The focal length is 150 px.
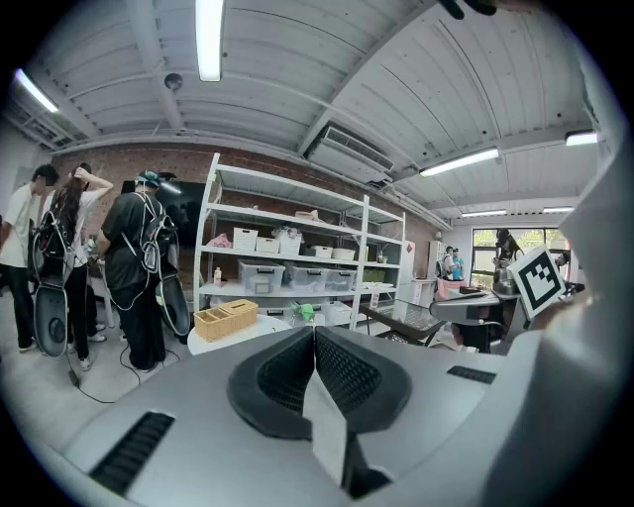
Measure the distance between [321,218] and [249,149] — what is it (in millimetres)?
1587

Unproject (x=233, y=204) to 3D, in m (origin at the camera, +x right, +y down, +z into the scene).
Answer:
(-1.148, -0.737, 1.855)

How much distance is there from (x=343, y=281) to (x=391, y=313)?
2.720 feet

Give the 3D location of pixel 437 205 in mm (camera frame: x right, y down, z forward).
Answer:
(3462, -1488, 3452)

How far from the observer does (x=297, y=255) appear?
1.641m

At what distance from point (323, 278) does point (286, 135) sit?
2273mm

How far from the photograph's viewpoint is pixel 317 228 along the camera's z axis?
1912 mm

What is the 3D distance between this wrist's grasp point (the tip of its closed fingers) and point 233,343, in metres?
0.625

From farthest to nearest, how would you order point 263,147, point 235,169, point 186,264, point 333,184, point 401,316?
point 333,184 > point 263,147 > point 186,264 > point 235,169 > point 401,316

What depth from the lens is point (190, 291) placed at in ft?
5.367

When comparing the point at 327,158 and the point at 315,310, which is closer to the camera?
the point at 315,310

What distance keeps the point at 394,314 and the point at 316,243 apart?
1.603m

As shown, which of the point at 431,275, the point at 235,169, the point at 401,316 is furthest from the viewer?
the point at 431,275

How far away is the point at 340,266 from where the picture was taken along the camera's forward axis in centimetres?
240.0

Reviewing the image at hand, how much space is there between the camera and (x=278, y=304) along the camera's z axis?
1566 mm

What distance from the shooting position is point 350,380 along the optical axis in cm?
7.0

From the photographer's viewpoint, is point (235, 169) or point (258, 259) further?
point (258, 259)

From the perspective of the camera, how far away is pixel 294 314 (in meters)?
1.555

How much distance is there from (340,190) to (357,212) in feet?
1.801

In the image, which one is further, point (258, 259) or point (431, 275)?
point (431, 275)

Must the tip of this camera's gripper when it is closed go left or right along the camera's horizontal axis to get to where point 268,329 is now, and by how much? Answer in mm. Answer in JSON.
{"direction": "left", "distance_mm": 248}

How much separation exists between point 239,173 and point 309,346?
1.789 m

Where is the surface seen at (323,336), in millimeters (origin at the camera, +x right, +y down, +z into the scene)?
(5, 54, 95)

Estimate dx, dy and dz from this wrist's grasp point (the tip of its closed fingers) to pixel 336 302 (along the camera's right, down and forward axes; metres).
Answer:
(0.282, 0.596, 1.969)

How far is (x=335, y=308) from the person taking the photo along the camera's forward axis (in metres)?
1.869

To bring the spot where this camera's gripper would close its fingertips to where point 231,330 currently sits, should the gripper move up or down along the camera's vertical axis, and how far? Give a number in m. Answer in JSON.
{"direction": "down", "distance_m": 0.273}

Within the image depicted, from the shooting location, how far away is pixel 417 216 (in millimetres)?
3724
